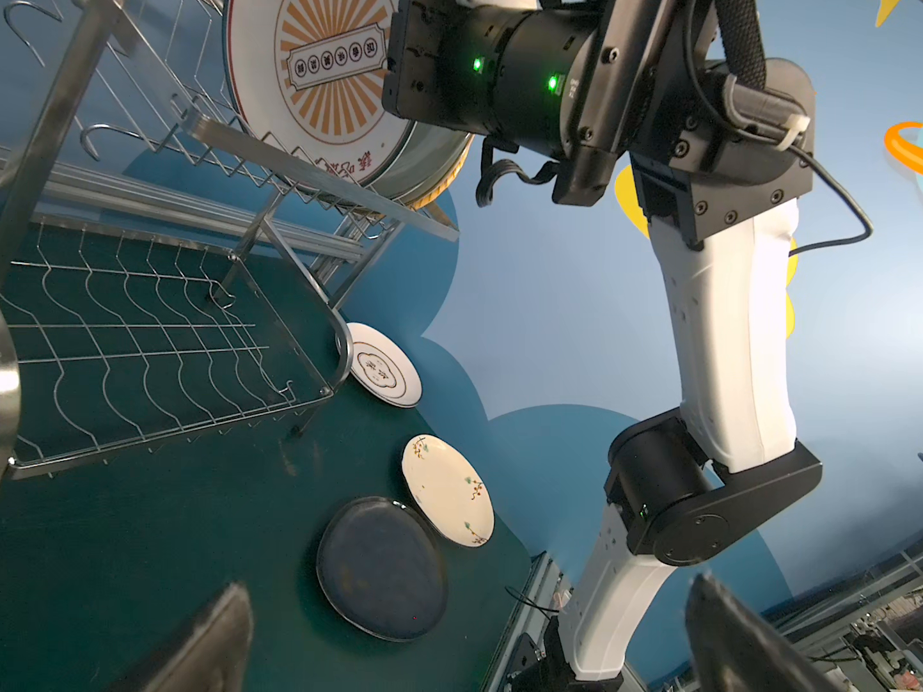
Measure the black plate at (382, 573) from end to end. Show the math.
Real size ≈ 16.5 cm
Endpoints: (357, 627), (415, 511)
Size in the image = √((415 − 357)² + (627 − 511)²) = 130 px
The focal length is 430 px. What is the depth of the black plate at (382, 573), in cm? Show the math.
Depth = focal length × real size ÷ size in the image = 430 × 16.5 ÷ 130 = 54.6 cm
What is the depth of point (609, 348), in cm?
76.3
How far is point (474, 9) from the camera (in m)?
0.221
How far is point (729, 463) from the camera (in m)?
0.308
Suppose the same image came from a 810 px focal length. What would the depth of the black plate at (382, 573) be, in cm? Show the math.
Depth = focal length × real size ÷ size in the image = 810 × 16.5 ÷ 130 = 102.8 cm
